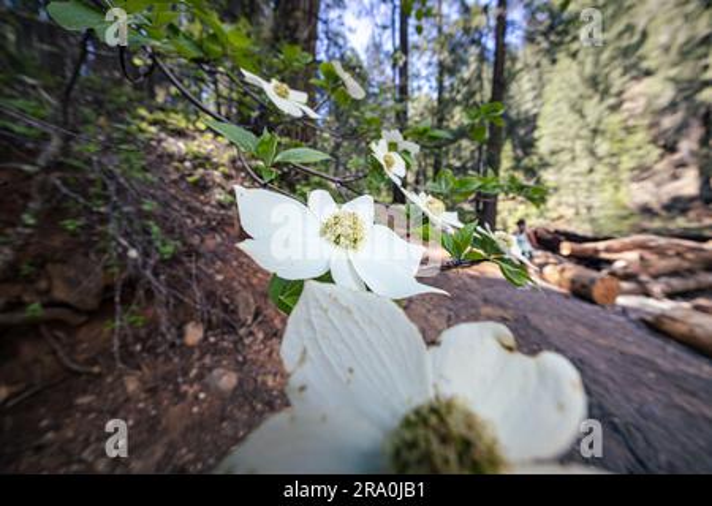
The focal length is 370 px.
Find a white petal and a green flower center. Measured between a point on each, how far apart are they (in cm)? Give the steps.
White petal: at (309, 445), depth ≈ 10.0 cm
Green flower center: at (443, 441), depth ≈ 10.0 cm
Offset across the image ≈ 3.6 cm
Depth offset = 10.0 - 10.0 = 0.0 cm
Straight-line distance = √(offset across the image² + depth offset²) = √(3.6² + 0.0²) = 3.6 cm
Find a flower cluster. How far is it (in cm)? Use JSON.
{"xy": [412, 396], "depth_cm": 11.1}
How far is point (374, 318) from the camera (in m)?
0.117
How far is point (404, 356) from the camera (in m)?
0.115
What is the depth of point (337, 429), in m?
0.103
